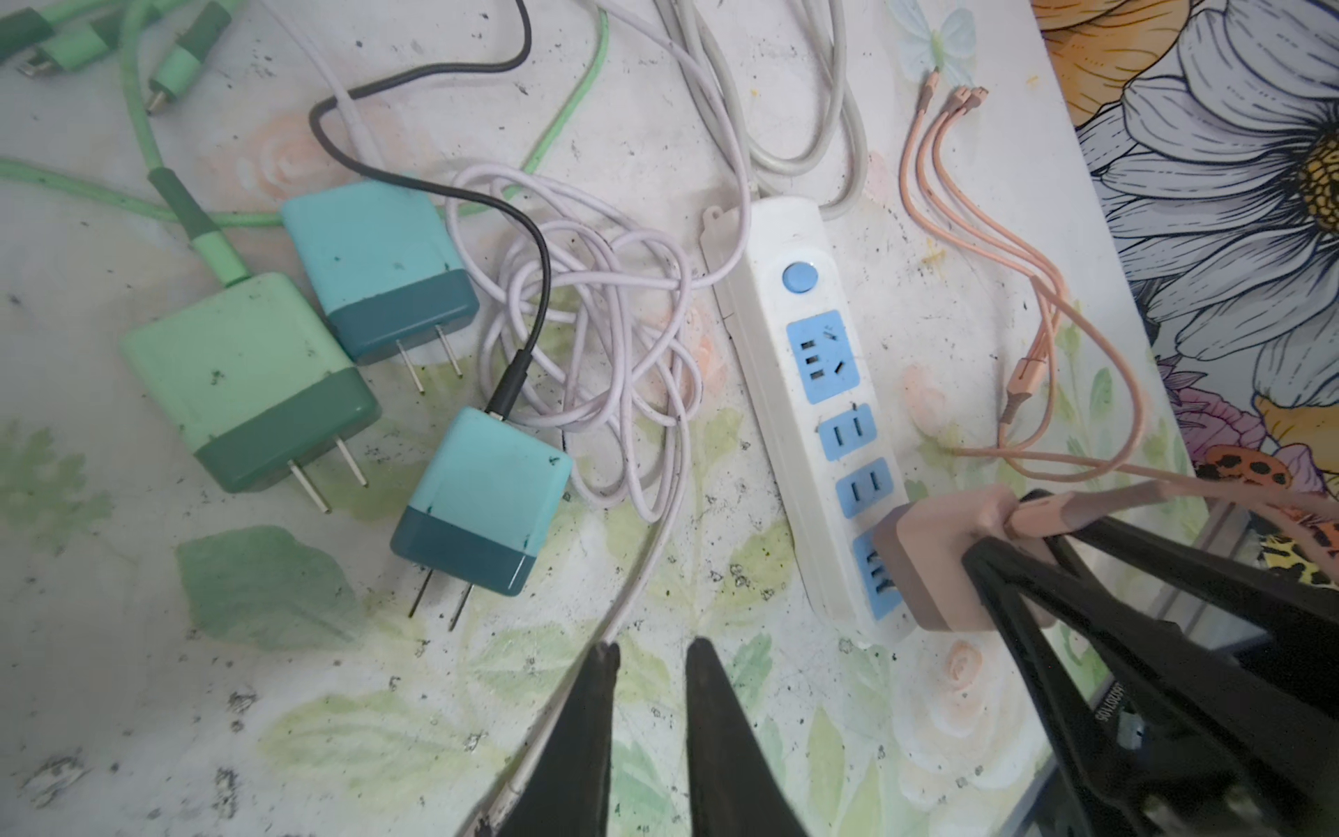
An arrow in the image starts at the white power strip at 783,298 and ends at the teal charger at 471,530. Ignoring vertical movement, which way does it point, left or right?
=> left
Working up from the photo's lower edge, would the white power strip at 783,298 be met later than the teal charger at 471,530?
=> yes
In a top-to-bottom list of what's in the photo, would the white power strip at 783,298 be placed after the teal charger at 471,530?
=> no
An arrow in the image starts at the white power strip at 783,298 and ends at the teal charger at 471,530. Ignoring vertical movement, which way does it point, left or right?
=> left
